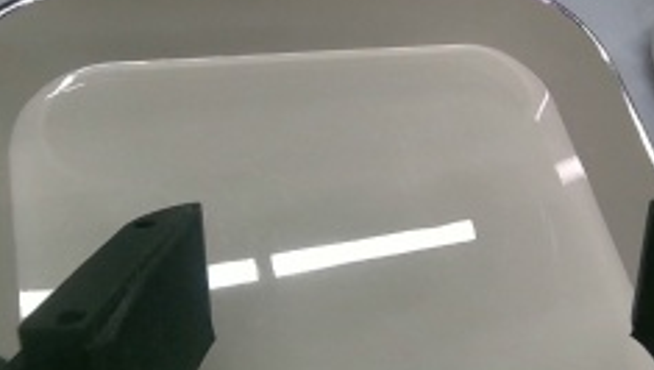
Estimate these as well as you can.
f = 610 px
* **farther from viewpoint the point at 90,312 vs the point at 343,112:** The point at 343,112
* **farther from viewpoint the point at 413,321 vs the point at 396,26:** The point at 396,26
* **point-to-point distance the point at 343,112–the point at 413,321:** 5.4 centimeters
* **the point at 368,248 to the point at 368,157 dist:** 2.4 centimeters
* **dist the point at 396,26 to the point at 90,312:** 11.5 centimeters
